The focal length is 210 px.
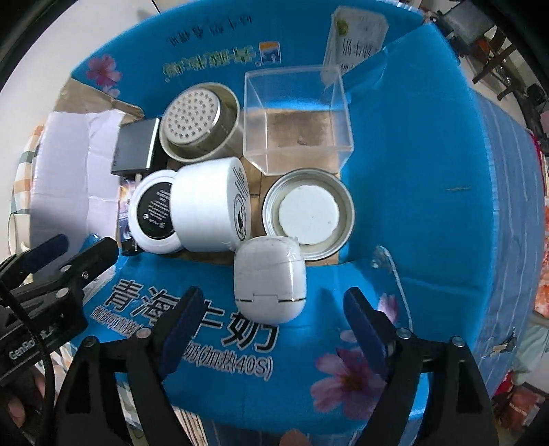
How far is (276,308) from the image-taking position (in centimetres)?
12.0

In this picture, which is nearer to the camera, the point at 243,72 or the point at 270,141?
the point at 243,72

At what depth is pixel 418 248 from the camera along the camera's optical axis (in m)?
0.10

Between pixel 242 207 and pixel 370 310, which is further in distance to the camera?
pixel 242 207

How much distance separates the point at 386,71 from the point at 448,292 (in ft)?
0.50

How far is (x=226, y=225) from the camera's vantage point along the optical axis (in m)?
0.12

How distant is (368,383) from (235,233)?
0.389 ft

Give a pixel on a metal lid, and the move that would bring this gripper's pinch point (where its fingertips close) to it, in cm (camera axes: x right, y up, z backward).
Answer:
[308, 212], offset (2.3, 5.1, -1.7)

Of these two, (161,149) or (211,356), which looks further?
(161,149)

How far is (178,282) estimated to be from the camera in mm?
163

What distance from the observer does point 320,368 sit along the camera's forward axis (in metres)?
0.10

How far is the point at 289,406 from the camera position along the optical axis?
0.08 meters

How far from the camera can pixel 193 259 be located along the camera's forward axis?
0.18 metres

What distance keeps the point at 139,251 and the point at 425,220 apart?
23.2 centimetres

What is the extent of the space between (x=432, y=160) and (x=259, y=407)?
0.16m

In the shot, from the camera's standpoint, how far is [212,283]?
0.16 meters

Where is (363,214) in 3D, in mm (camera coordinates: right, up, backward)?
(67, 14, -150)

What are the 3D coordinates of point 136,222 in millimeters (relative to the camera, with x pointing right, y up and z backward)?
(-119, 10, -158)

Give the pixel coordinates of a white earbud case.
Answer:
[269,279]

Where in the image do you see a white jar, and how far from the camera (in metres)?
(209, 204), 0.117 metres

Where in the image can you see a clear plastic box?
(296, 118)
